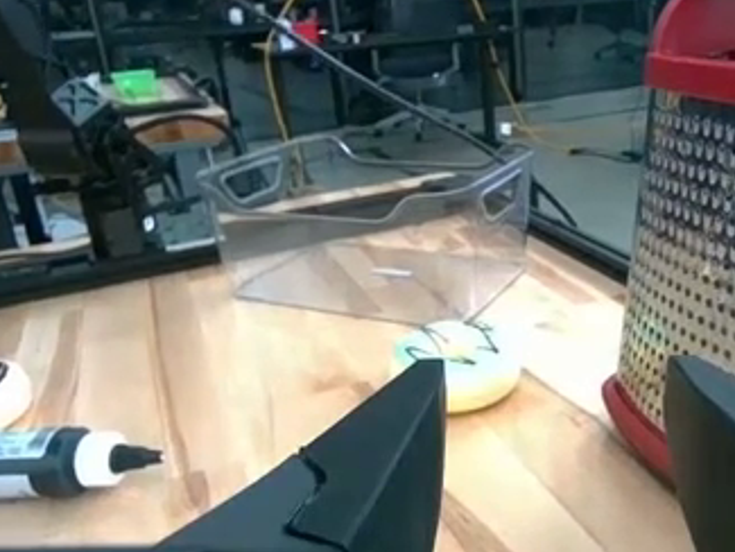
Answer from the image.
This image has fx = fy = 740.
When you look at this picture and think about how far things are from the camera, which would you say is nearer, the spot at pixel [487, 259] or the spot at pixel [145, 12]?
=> The spot at pixel [487, 259] is closer to the camera.
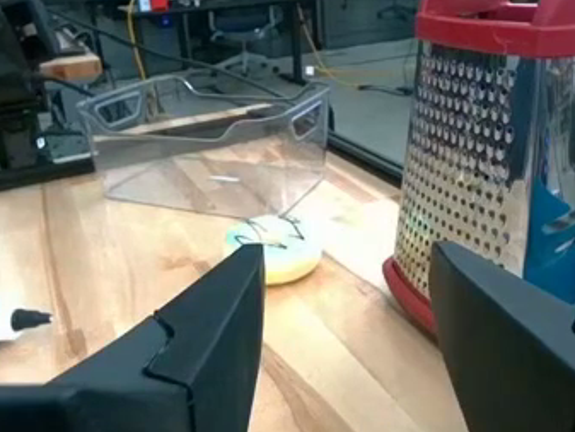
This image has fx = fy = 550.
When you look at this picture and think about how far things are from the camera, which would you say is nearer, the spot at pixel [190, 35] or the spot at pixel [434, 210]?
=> The spot at pixel [434, 210] is closer to the camera.
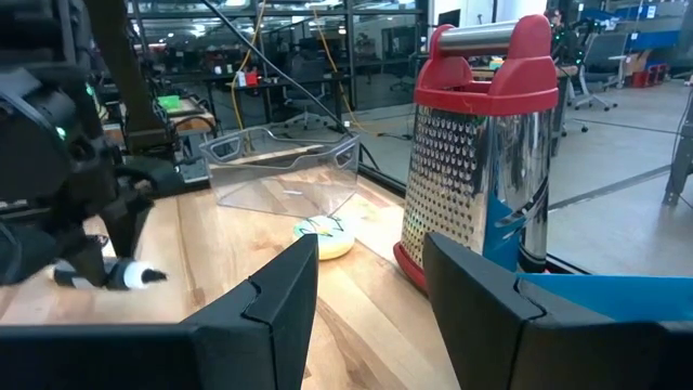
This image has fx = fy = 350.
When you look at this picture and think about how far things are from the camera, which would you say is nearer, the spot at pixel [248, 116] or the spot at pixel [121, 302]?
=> The spot at pixel [121, 302] is closer to the camera.
